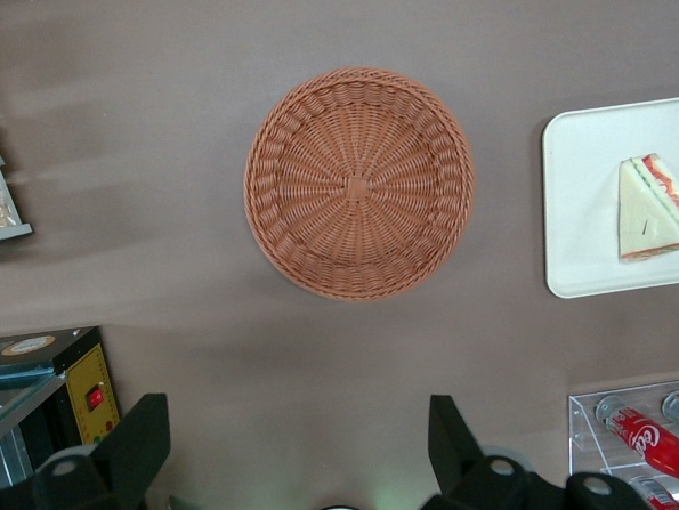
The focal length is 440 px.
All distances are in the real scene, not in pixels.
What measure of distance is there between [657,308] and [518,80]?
0.406 m

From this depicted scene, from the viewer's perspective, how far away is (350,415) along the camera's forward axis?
68.5 centimetres

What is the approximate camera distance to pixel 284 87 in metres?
0.585

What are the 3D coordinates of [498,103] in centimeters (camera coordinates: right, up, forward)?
(21.5, 20.5, 60.2)

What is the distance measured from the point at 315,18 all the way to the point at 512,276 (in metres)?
0.449

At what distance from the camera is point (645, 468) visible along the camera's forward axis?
72.1 centimetres

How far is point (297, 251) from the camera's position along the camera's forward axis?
607 mm

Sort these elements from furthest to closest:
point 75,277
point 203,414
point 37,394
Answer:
1. point 203,414
2. point 75,277
3. point 37,394

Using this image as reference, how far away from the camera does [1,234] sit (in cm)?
54.4

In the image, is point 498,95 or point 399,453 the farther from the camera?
point 399,453

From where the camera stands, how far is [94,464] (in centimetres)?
10.9

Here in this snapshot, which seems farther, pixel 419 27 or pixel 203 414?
pixel 203 414

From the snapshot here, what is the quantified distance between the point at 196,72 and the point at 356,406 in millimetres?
530

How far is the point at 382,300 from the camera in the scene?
2.133ft

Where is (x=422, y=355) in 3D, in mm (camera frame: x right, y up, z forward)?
(126, -152, 670)

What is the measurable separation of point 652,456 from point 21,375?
2.696 feet

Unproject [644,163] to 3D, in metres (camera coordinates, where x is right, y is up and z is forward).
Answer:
(0.422, 0.126, 0.614)

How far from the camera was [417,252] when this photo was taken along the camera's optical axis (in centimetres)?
60.9

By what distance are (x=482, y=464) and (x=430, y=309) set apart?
0.560m

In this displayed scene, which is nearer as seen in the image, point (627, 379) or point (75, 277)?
point (75, 277)

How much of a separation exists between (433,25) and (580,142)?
0.847ft

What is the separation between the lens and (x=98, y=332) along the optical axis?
0.636m

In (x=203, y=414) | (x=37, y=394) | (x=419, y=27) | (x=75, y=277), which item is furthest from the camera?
(x=203, y=414)
